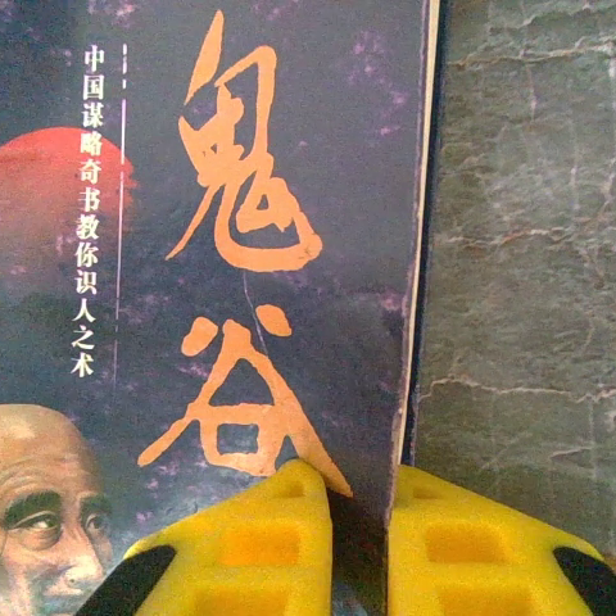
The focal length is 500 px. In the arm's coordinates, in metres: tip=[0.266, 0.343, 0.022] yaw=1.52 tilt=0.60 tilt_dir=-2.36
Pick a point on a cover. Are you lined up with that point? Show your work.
Cover: pixel (185, 180)
Going straight down, the gripper lands at: (365, 492)
Error right in the image ≈ -0.031 m
Error up in the image ≈ 0.058 m
Image right, in the arm's axes = (cos(yaw), sin(yaw)) = (cos(1.52), sin(1.52)) = (0.051, 0.999)
Image up, in the arm's axes = (-sin(yaw), cos(yaw)) = (-0.999, 0.051)
Move = error right · image right + error up · image up = -0.031 · (0.051, 0.999) + 0.058 · (-0.999, 0.051) = (-0.060, -0.028) m
Goal = tip + move = (0.266, 0.343) + (-0.060, -0.028) = (0.206, 0.315) m
Distance to move = √((-0.060)² + (-0.028)²) = 0.066 m
Lined up (within 0.02 m)? 0.066 ≥ 0.02, so no
